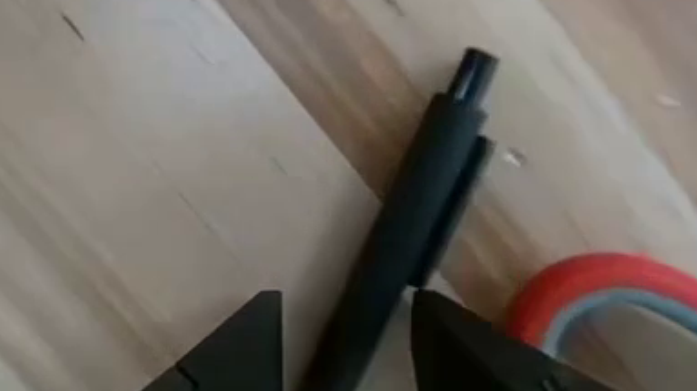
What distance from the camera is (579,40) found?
0.108 metres

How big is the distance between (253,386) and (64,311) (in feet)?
0.199

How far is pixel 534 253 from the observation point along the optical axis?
112mm

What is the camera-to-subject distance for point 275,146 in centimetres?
10.8

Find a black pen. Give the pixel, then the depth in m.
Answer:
[388,295], 0.106 m

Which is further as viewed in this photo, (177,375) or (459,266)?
(459,266)

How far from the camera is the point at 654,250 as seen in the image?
0.112m

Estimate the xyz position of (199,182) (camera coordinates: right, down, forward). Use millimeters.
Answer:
(-28, -2, 109)

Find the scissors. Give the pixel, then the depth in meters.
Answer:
[652, 308], 0.107 meters

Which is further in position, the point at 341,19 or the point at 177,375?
the point at 341,19

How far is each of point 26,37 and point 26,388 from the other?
69 mm

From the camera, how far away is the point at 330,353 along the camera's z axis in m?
0.107

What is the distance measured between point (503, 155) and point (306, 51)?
0.040 metres

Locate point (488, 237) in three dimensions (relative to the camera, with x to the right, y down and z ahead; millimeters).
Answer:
(26, 8, 111)

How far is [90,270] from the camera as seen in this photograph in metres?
0.110

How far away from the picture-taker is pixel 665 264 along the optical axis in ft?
0.370

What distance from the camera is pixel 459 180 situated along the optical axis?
0.106 metres

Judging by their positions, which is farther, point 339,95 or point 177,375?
point 339,95
